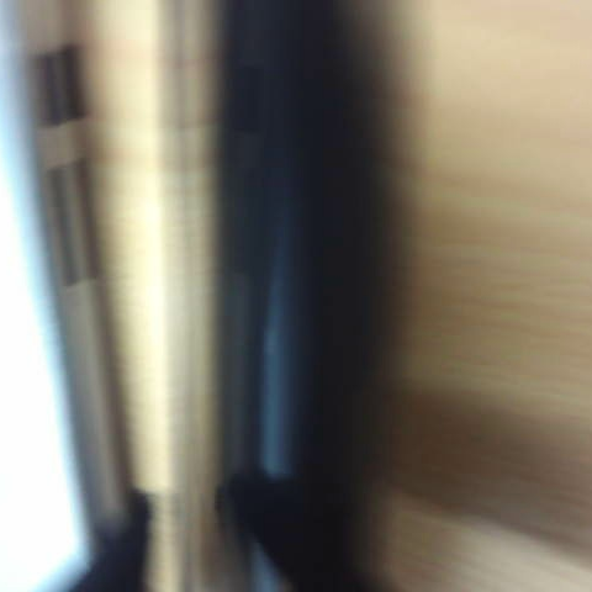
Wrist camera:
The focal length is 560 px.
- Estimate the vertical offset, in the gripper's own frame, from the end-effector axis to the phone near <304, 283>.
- 2.4 cm up
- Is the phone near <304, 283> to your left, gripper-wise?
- no
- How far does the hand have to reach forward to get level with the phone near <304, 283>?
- 3.6 cm
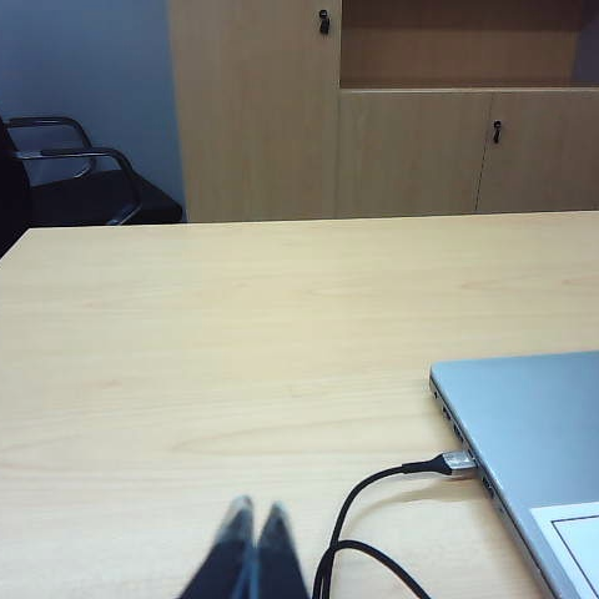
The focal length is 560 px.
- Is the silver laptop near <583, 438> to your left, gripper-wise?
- no
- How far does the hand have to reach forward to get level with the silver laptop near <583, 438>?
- 18.2 cm
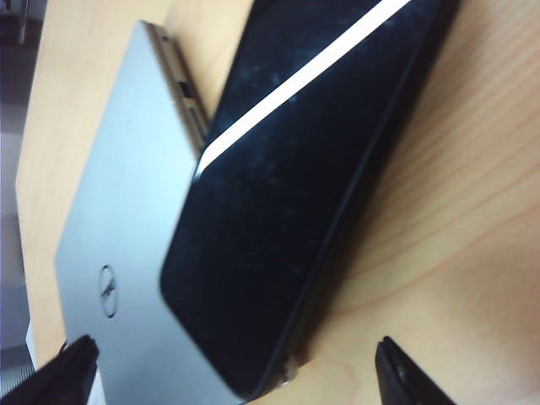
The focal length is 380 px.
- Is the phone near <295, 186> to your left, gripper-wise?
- no
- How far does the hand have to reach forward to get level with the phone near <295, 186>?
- 5.4 cm
